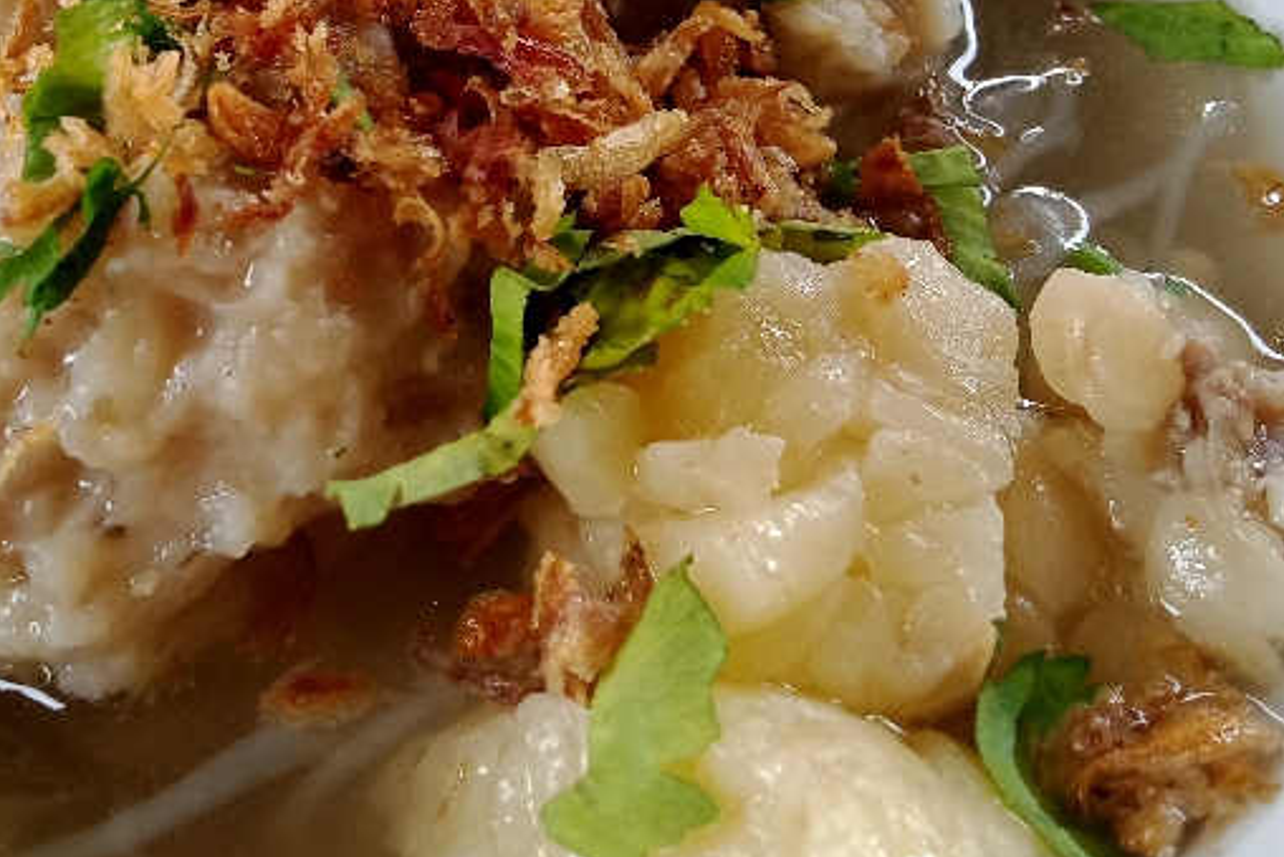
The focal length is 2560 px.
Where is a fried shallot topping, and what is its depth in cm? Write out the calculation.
Location: (433, 56)
Opposite edges: (8, 79), (827, 140)
Span in the image = sqrt((827 - 8)**2 + (140 - 79)**2) = 821 px
Real span ~ 7.6 cm
Distance = focal length * real span / span in the image = 2560 * 7.6 / 821 = 23.7 cm
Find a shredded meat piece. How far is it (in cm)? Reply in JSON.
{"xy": [1163, 762], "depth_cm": 21.9}
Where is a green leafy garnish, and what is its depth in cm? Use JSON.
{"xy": [648, 734], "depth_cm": 21.0}
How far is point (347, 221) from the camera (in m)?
0.23
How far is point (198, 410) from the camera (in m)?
0.23
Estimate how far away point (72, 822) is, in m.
0.24
